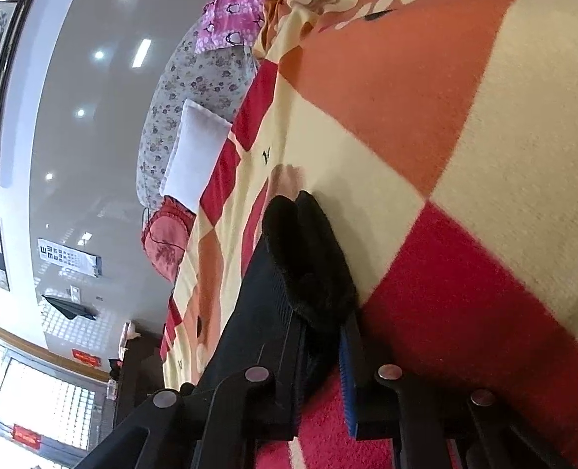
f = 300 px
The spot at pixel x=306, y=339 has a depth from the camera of 0.11 meters.
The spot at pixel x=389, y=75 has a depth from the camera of 0.13 meters.
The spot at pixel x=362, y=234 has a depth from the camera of 0.13 meters.
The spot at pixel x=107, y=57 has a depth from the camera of 1.10 meters.
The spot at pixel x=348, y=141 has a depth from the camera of 0.16 meters.
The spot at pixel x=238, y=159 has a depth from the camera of 0.42 meters.
